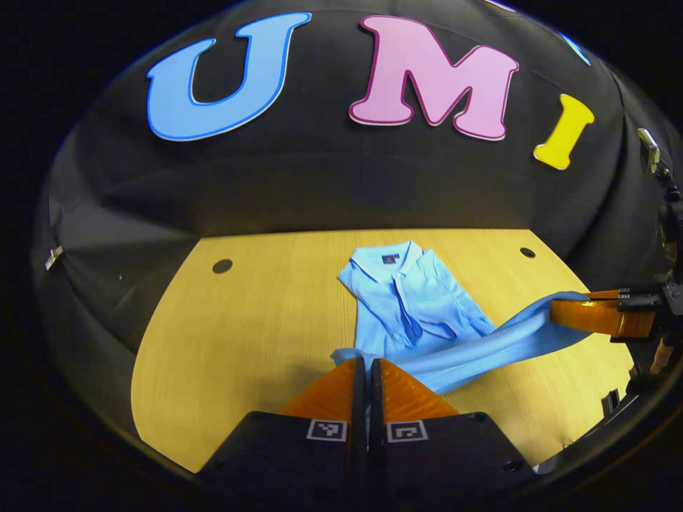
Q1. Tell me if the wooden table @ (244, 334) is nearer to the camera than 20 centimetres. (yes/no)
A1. no

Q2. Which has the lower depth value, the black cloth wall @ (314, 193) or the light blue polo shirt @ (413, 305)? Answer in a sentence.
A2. Comparing how far the black cloth wall @ (314, 193) and the light blue polo shirt @ (413, 305) are from the camera, the nearer is the light blue polo shirt.

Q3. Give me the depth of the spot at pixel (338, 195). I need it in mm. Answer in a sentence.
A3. The distance between the lens and the spot at pixel (338, 195) is 479 millimetres.

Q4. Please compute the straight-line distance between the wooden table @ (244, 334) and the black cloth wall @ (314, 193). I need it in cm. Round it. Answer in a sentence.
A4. Taking depth into account, the wooden table @ (244, 334) and the black cloth wall @ (314, 193) are 34 centimetres apart.

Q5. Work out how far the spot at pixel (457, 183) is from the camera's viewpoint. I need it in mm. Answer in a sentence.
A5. Relative to the camera, the spot at pixel (457, 183) sits at a depth of 449 millimetres.

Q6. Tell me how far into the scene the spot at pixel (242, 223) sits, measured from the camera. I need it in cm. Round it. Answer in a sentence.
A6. The z-distance from the camera to the spot at pixel (242, 223) is 54 centimetres.

